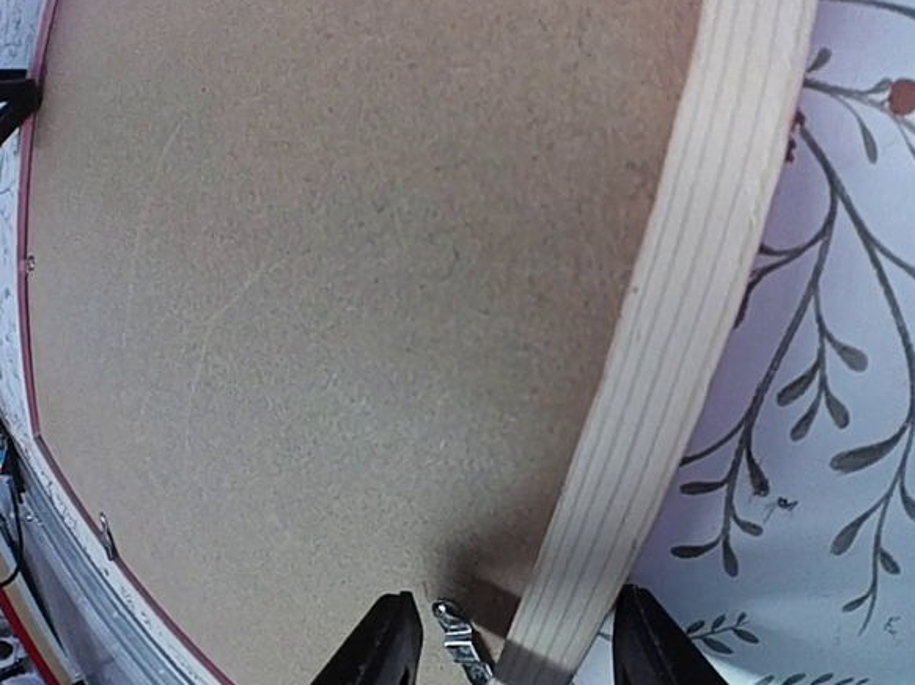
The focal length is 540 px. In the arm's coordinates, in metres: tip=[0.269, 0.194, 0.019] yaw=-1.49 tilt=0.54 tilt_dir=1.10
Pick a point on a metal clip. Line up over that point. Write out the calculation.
Metal clip: at (463, 643)
Going straight down, the gripper lands at: (512, 616)
Gap right in the picture ≈ -0.013 m
Gap up in the picture ≈ -0.014 m
Picture right, in the arm's axes = (cos(yaw), sin(yaw)) = (cos(-1.49), sin(-1.49)) = (0.081, -0.997)
Picture up, in the arm's axes = (-sin(yaw), cos(yaw)) = (0.997, 0.081)
Move = gap right × picture right + gap up × picture up = -0.013 × (0.081, -0.997) + (-0.014) × (0.997, 0.081) = (-0.015, 0.012) m
New position = tip + move = (0.269, 0.194) + (-0.015, 0.012) = (0.254, 0.206) m
Distance to move = √((-0.015)² + 0.012²) = 0.019 m
Lined up before the move (within 0.02 m)? 0.019 < 0.02, so yes
